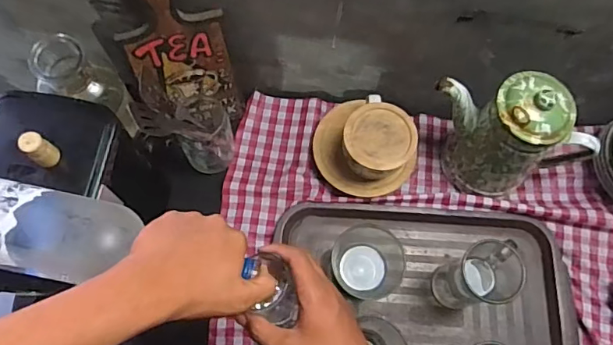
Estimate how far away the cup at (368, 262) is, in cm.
67.5
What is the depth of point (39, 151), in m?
0.458
